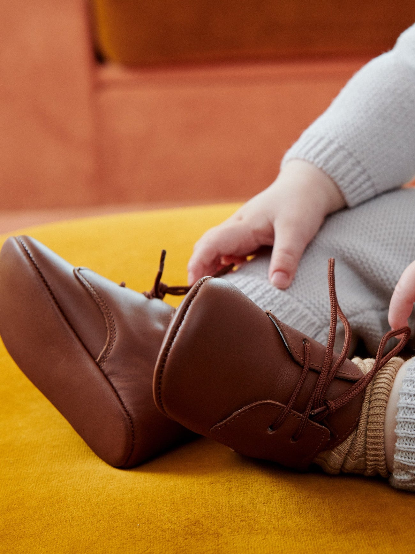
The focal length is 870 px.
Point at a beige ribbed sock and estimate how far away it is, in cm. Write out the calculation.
Pixel: (367, 428)
Edge pixels: (349, 472), (392, 358)
Apparent size = sqrt((392 - 349)^2 + (472 - 358)^2) = 122 px
Physical size: about 4.6 cm
Depth = focal length * physical size / apparent size = 870 * 4.6 / 122 = 32.8 cm
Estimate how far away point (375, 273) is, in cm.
38.5
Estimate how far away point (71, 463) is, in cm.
34.1
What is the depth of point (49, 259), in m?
0.36
